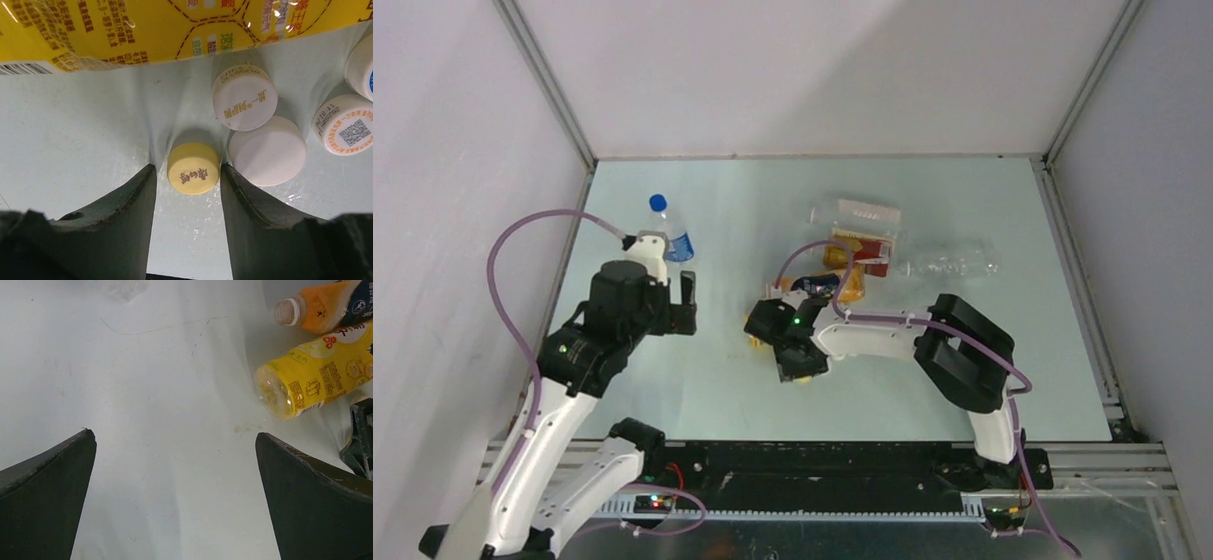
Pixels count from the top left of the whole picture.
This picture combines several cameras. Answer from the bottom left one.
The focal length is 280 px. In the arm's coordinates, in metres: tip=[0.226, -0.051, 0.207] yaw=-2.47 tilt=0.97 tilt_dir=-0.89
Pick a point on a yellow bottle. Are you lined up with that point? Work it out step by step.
Yellow bottle: at (322, 375)
Going straight down, the gripper lands at: (178, 431)
Error right in the image ≈ 0.154 m
Error up in the image ≈ 0.060 m
Image right, in the arm's axes = (cos(yaw), sin(yaw)) = (cos(-2.47), sin(-2.47)) = (-0.783, -0.622)
Image up, in the arm's axes = (-sin(yaw), cos(yaw)) = (0.622, -0.783)
Move = error right × image right + error up × image up = 0.154 × (-0.783, -0.622) + 0.060 × (0.622, -0.783) = (-0.083, -0.143) m
Goal = tip + move = (0.226, -0.051) + (-0.083, -0.143) = (0.143, -0.194) m
Length of the move = √((-0.083)² + (-0.143)²) = 0.165 m
Lined up (within 0.02 m)? 0.165 ≥ 0.02, so no
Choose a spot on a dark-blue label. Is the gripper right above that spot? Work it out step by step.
Dark-blue label: at (368, 293)
Going straight down, the gripper lands at: (178, 431)
Error right in the image ≈ 0.206 m
Error up in the image ≈ 0.148 m
Image right, in the arm's axes = (cos(yaw), sin(yaw)) = (cos(-2.47), sin(-2.47)) = (-0.783, -0.622)
Image up, in the arm's axes = (-sin(yaw), cos(yaw)) = (0.622, -0.783)
Move = error right × image right + error up × image up = 0.206 × (-0.783, -0.622) + 0.148 × (0.622, -0.783) = (-0.069, -0.244) m
Goal = tip + move = (0.226, -0.051) + (-0.069, -0.244) = (0.157, -0.295) m
Length of the move = √((-0.069)² + (-0.244)²) = 0.254 m
Lined up (within 0.02 m)? 0.254 ≥ 0.02, so no
